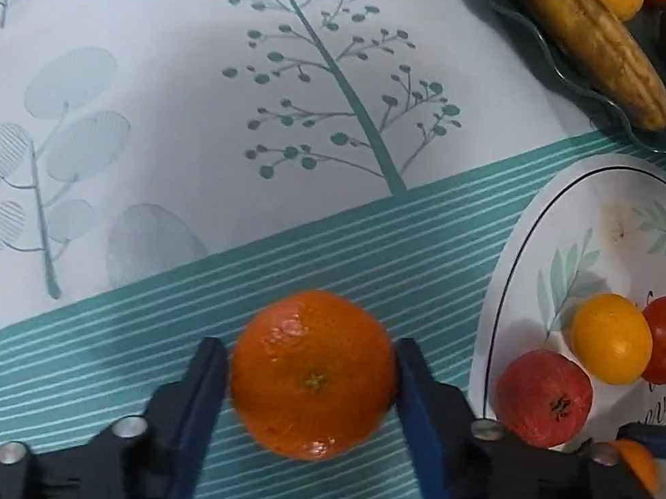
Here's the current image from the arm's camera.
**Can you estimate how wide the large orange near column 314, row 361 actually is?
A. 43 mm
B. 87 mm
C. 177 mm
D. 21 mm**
A

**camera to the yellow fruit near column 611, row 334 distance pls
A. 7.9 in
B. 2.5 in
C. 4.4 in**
C

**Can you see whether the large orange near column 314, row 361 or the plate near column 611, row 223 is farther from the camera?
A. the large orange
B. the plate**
B

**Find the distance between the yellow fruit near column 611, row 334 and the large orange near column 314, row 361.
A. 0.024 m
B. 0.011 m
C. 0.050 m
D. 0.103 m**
D

